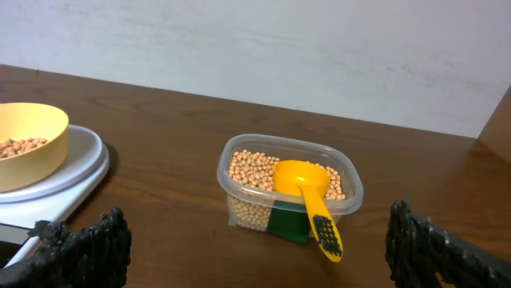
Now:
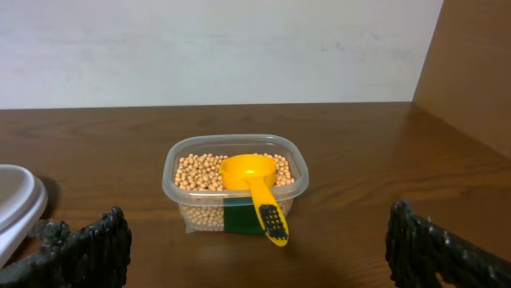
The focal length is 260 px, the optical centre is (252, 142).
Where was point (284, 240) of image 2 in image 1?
[338, 256]
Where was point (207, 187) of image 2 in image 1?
[257, 185]
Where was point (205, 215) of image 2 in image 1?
[252, 212]
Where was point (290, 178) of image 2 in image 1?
[341, 193]
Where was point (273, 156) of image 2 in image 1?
[325, 168]
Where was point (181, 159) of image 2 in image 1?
[236, 153]
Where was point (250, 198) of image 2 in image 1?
[302, 205]
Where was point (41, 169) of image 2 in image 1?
[106, 136]
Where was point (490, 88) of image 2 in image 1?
out of view
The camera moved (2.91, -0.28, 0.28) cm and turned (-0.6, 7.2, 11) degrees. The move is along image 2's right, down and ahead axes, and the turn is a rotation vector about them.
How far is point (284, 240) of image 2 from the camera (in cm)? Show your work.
Match in image 1: (338, 256)
Lens distortion: small
Without the rotation = (338, 256) rotated by (0.6, -7.2, -11) degrees = (322, 234)
Disparity in x = 322 − 284 = 38 px
Pixels from centre = 322 − 252 = 70 px
Depth = (focal length × move right − pixels from centre × move ahead) ÷ disparity = (260 × 2.91 − 70 × 0.28) ÷ 38 = (756.6 − 19.6) ÷ 38 = 737 ÷ 38 = 19.4 cm
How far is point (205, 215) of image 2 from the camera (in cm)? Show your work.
Match in image 1: (252, 212)
Lens distortion: small
Without the rotation = (252, 212) rotated by (0.6, -7.2, -11) degrees = (233, 211)
Disparity in x = 233 − 205 = 28 px
Pixels from centre = 233 − 252 = -19 px
Depth = (focal length × move right − pixels from centre × move ahead) ÷ disparity = (260 × 2.91 − (-19) × 0.28) ÷ 28 = (756.6 − (-5.32)) ÷ 28 = 761.92 ÷ 28 = 27.2 cm
